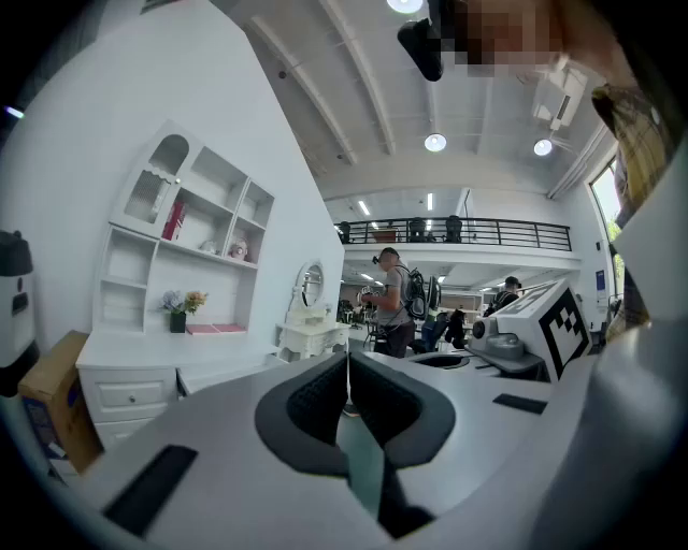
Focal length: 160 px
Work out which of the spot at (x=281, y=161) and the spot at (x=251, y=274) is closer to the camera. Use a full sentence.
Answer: In this photo, of the spot at (x=281, y=161) and the spot at (x=251, y=274), the one closer to the camera is the spot at (x=251, y=274).
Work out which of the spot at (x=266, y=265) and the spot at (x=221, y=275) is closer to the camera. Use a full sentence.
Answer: In this photo, of the spot at (x=266, y=265) and the spot at (x=221, y=275), the one closer to the camera is the spot at (x=221, y=275).
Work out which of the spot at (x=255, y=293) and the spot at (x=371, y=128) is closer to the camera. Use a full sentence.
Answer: In this photo, of the spot at (x=255, y=293) and the spot at (x=371, y=128), the one closer to the camera is the spot at (x=255, y=293).
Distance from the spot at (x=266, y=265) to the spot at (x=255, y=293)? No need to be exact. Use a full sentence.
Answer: A straight line from the spot at (x=255, y=293) to the spot at (x=266, y=265) would be 412 millimeters long.
